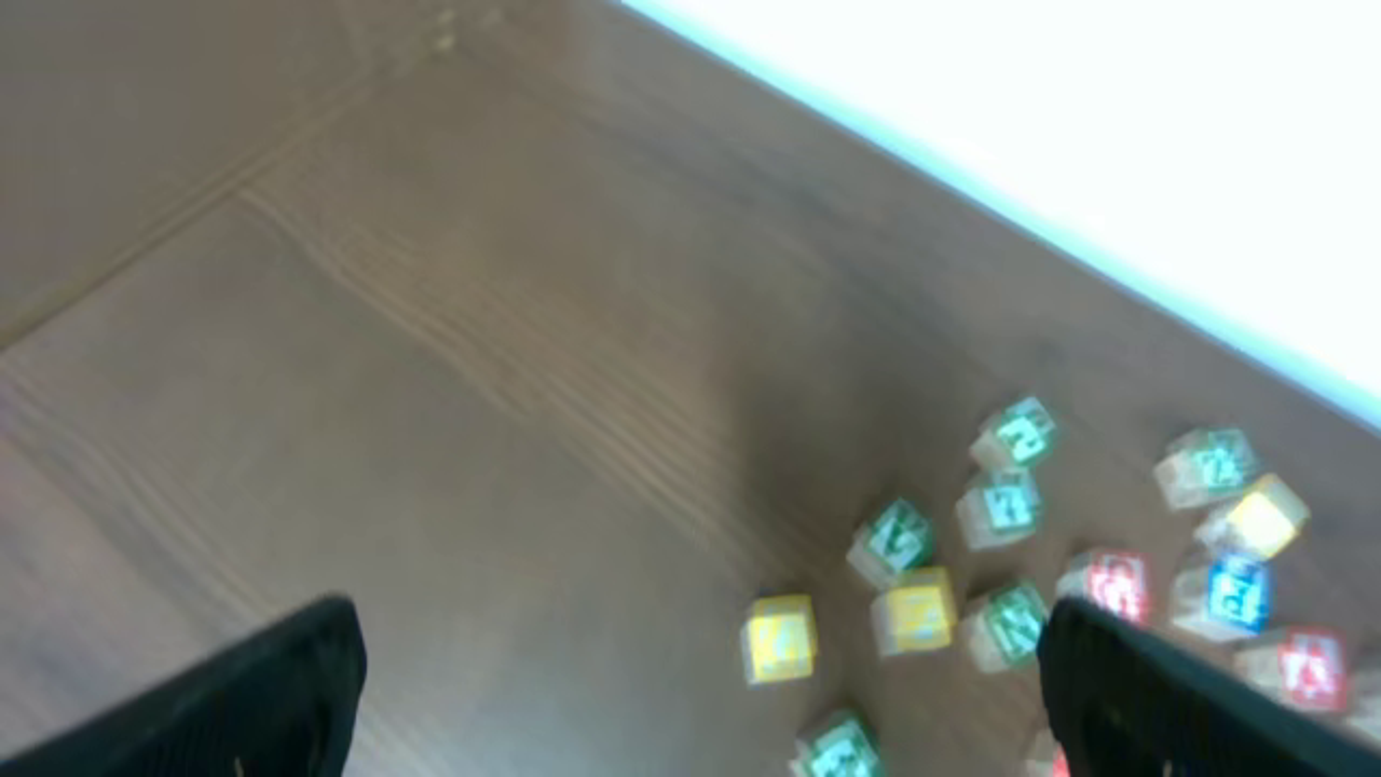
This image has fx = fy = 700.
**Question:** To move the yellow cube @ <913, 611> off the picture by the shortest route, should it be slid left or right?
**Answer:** right

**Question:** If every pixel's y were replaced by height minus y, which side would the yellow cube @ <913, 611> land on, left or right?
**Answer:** right

